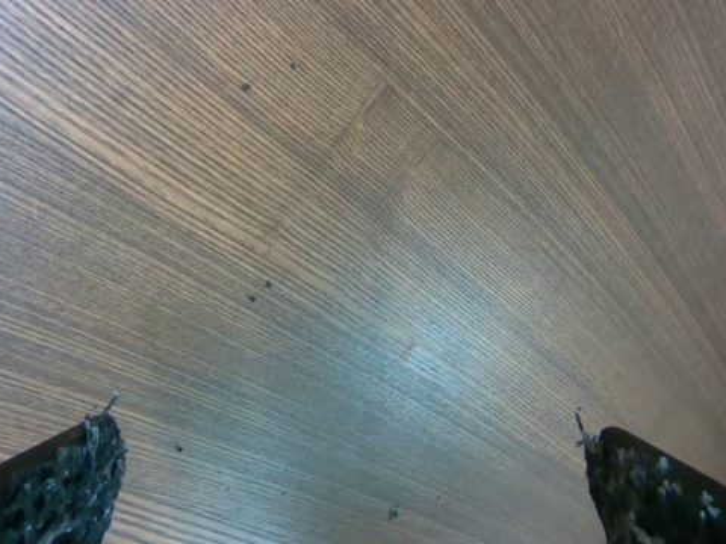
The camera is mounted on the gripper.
The camera's distance to the spot at x=463, y=451 is greater than its distance to the spot at x=56, y=497 by 24.1 centimeters.
In the real scene, the spot at x=463, y=451 and the spot at x=27, y=357 are separated by 24.7 centimeters, point to point.
The spot at x=596, y=428 is at a depth of 37.2 centimeters.
The depth of the spot at x=493, y=203 minus the depth of the spot at x=342, y=38 comes out to 6.0 centimeters.
